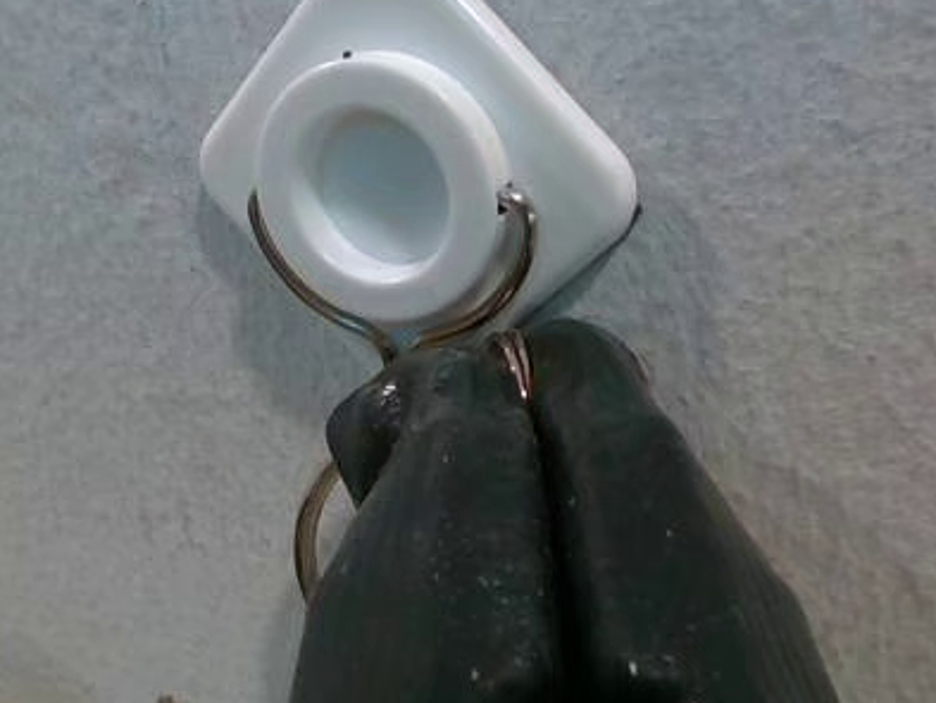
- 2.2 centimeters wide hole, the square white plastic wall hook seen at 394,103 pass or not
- Nope.
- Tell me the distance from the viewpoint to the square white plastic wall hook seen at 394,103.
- The camera is 9.7 centimeters from the square white plastic wall hook seen at 394,103.
